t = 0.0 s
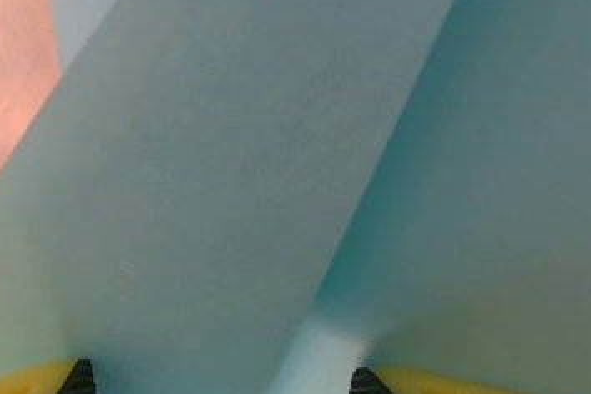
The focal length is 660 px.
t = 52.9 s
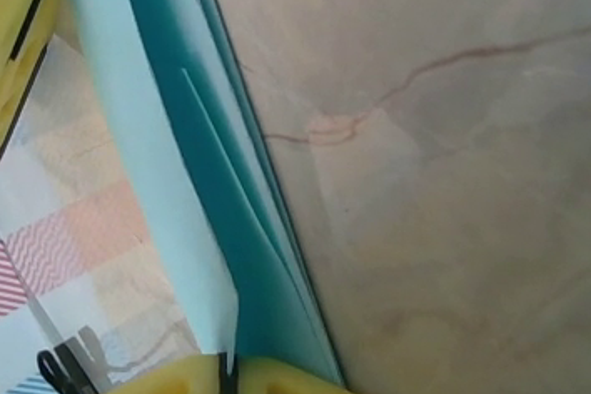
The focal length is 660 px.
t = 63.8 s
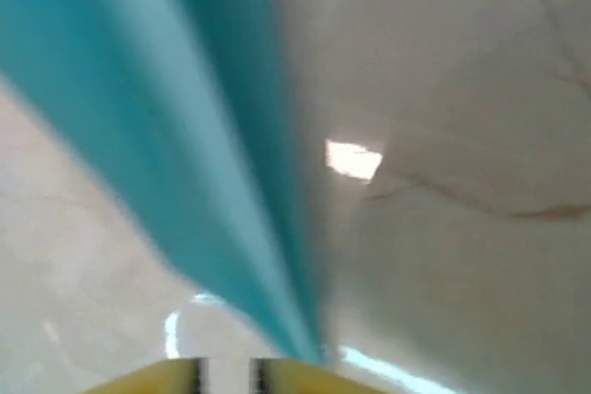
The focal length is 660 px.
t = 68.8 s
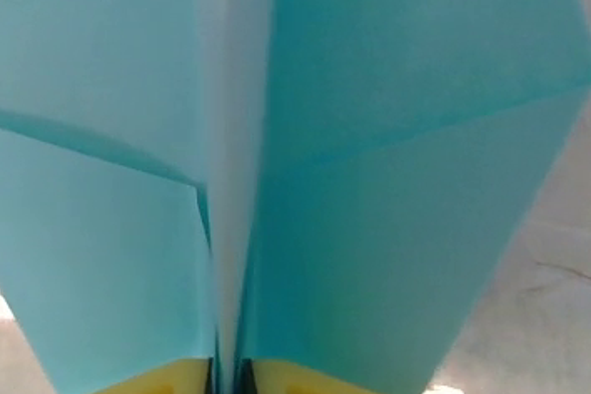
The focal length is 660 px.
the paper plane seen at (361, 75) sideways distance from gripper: Right: 0.9 inches.
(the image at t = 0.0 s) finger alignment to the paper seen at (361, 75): Right: 0.5 inches, up: 1.9 inches.
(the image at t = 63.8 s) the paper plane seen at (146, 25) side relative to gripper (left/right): Left.
